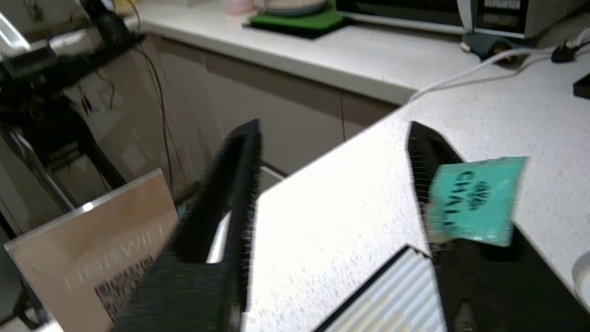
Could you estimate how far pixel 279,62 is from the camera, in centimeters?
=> Looks like 97.5 centimeters.
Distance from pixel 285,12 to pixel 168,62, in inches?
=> About 22.4 inches, straight-line.
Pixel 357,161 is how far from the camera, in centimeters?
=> Around 55.5 centimeters.
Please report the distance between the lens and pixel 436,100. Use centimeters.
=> It's roughly 67.3 centimeters from the lens.
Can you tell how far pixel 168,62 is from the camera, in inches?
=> 59.1 inches.
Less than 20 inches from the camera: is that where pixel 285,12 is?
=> no
